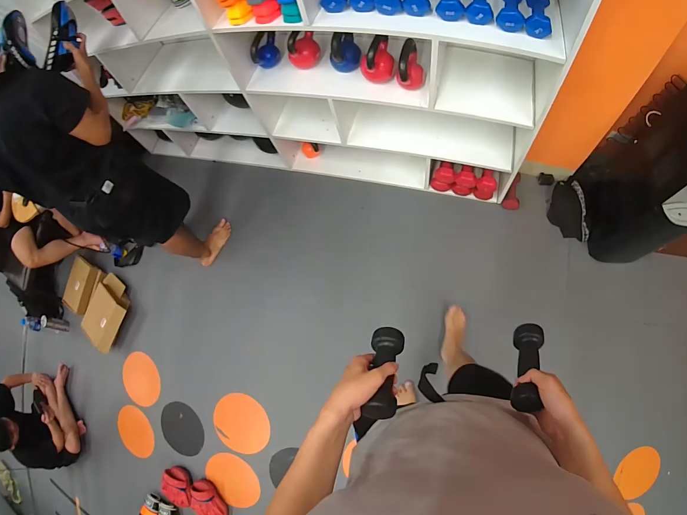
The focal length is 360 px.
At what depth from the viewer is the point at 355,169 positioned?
1.774 m

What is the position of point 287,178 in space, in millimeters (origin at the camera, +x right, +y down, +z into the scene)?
(-298, -404, 1829)

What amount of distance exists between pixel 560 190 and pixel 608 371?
3.765 feet

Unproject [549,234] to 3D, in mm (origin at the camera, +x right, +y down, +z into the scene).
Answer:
(984, -102, 1529)

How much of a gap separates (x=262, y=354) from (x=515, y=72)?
1726 mm

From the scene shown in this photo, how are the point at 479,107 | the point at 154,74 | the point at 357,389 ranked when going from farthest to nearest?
1. the point at 154,74
2. the point at 479,107
3. the point at 357,389

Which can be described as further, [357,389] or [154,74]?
[154,74]

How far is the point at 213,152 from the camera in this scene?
1977mm

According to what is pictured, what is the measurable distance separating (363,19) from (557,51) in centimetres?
53.0

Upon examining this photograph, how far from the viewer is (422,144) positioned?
138.2 centimetres

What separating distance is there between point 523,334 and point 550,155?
1.438 meters

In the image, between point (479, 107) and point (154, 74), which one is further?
point (154, 74)

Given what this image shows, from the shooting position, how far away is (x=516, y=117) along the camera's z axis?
1.006m

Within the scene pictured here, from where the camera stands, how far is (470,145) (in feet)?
4.411

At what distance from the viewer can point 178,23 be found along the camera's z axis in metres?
0.985

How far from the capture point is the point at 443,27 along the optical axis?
2.574 feet

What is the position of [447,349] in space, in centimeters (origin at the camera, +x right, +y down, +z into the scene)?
(41.5, 38.3, 140.1)

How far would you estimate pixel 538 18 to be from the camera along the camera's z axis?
646 millimetres

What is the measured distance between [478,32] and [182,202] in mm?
1185

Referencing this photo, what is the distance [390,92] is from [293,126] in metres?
0.499

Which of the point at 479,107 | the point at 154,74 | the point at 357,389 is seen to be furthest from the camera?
the point at 154,74

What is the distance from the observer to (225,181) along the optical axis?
75.96 inches
